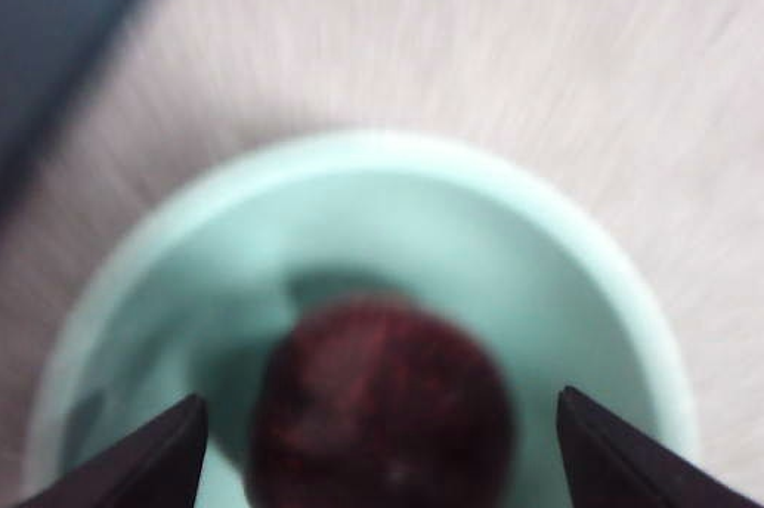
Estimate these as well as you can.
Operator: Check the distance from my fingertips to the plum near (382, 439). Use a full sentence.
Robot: Distance from the claw tips to the plum near (382, 439) is estimated at 5 millimetres.
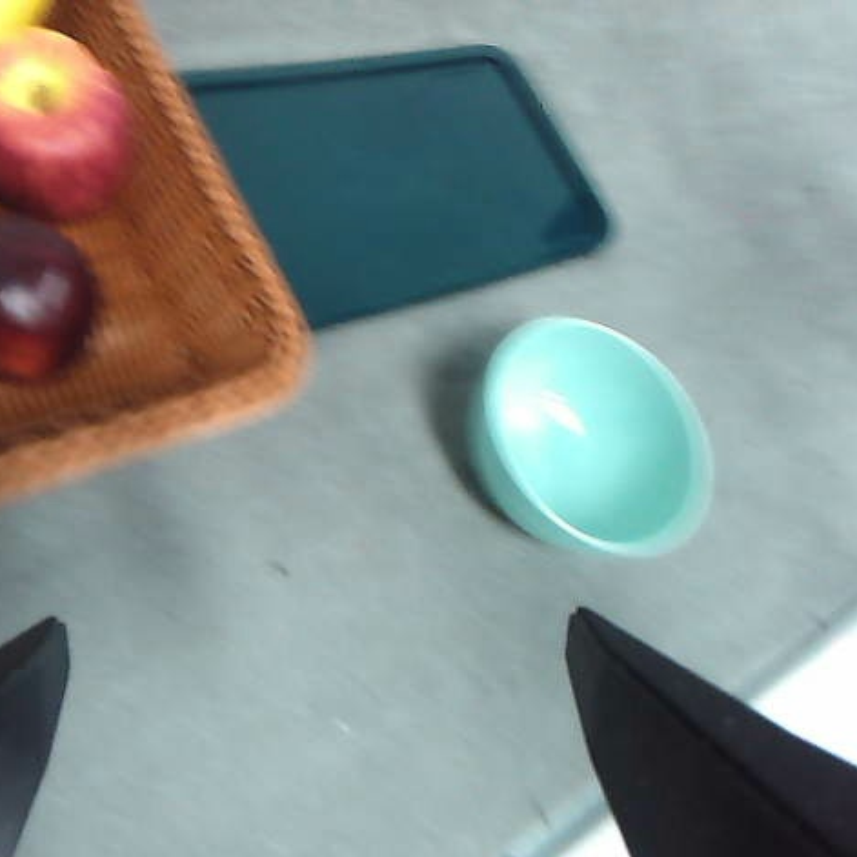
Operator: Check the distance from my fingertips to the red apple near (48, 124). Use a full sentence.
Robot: Distance from the claw tips to the red apple near (48, 124) is estimated at 287 millimetres.
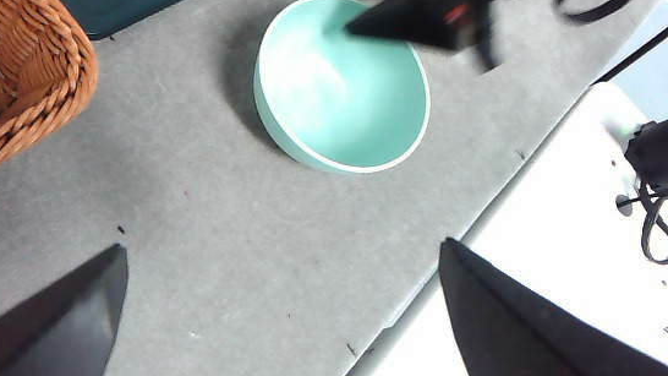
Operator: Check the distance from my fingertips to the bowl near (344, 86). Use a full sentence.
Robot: Distance from the claw tips to the bowl near (344, 86) is estimated at 300 millimetres.
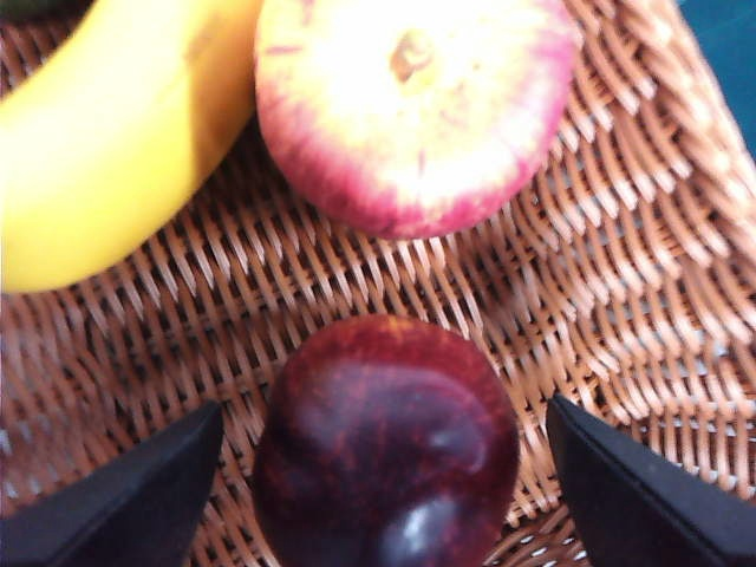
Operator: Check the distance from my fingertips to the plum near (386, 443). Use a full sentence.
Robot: Distance from the claw tips to the plum near (386, 443) is estimated at 24 millimetres.
